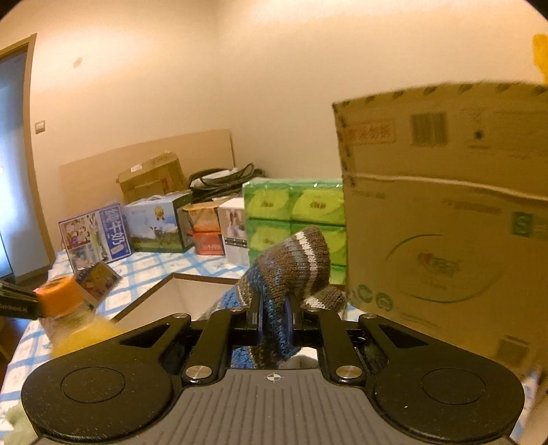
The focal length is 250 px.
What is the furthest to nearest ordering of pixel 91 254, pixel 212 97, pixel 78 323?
pixel 212 97, pixel 91 254, pixel 78 323

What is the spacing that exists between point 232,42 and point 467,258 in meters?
1.963

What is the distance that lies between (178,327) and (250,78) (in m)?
1.738

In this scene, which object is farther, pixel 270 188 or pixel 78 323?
pixel 270 188

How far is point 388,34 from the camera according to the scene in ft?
2.184

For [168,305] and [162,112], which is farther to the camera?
[162,112]

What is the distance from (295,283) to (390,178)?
0.285 metres

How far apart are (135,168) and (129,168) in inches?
2.51

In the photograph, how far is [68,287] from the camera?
0.416ft

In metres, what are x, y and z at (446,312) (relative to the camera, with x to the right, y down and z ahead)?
(0.261, 0.114, 0.311)

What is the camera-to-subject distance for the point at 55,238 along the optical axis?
4.324 feet

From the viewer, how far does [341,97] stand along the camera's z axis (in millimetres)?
974

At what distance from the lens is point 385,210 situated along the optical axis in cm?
37.2

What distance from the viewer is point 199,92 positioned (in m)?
1.682

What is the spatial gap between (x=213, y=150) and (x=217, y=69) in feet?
2.269

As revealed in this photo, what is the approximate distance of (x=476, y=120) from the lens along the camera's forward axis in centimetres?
20.3

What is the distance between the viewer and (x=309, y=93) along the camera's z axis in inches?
44.08

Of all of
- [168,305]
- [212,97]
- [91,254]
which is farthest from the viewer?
[212,97]

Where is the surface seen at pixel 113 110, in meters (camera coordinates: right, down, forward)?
(-1.119, -0.880, 1.372)

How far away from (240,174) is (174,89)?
875 millimetres

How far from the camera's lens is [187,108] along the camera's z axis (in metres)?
1.666

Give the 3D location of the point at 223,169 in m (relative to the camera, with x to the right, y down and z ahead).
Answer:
(-0.386, -0.517, 1.891)

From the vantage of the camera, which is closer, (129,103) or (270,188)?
(270,188)
